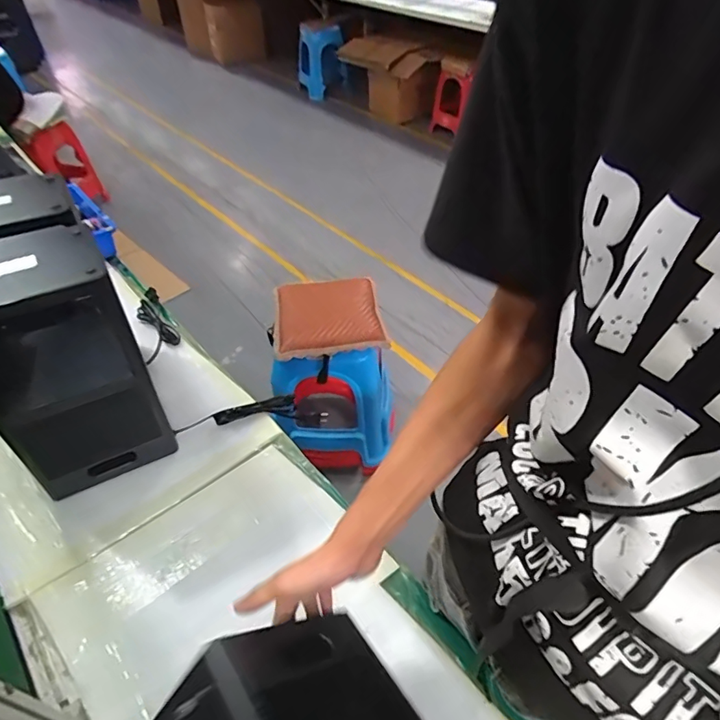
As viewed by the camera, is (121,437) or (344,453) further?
(344,453)

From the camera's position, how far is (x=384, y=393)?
153.5 cm

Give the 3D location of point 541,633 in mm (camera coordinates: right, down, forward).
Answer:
(132, 198, 363)

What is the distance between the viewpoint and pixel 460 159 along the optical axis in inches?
12.93

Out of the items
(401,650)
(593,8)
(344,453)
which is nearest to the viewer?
(593,8)

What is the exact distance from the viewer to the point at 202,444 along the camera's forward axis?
32.73 inches

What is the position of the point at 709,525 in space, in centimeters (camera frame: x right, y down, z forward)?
(17.1, 8.1, 24.6)

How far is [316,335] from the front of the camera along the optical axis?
132.2cm

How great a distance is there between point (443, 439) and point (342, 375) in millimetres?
940

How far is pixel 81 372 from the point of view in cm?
63.6

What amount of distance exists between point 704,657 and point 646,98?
0.288 meters

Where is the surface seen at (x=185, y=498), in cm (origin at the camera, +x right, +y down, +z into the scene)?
(-26.8, 21.2, 76.9)

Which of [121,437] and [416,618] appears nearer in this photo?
[416,618]

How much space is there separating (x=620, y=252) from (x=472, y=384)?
0.213 metres

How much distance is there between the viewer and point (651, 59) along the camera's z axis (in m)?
0.199

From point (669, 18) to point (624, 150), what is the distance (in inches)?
1.89

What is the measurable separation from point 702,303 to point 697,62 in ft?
0.298

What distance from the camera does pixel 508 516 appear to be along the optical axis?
1.346 feet

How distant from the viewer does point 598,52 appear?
0.213 m

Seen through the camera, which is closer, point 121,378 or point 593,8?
point 593,8

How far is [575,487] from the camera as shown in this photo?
0.329 meters

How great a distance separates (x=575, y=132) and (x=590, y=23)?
4.5 cm

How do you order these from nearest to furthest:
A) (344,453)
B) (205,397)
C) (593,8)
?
(593,8) < (205,397) < (344,453)
